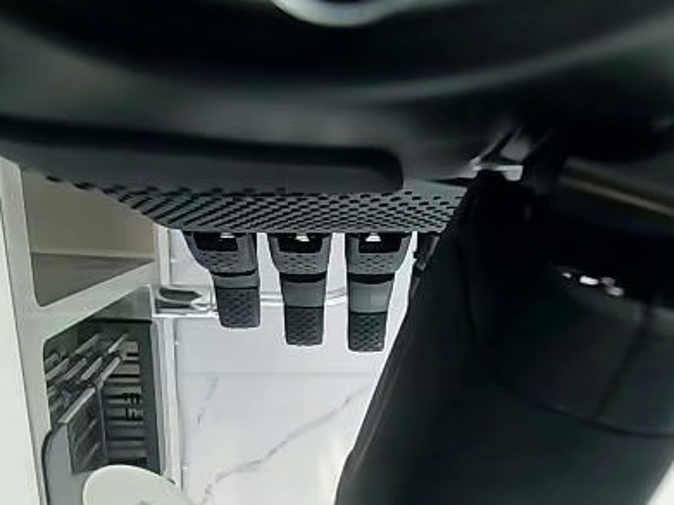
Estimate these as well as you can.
Is the point at (x=240, y=421) at a shallower depth than the point at (x=81, y=47)?

no

Is the point at (x=183, y=362) at a shallower depth than the point at (x=266, y=226)?

no

Is the point at (x=255, y=216) at a shallower depth than the point at (x=373, y=492)?

no

Need depth of the point at (x=238, y=205) from the camera.

around 0.106 m

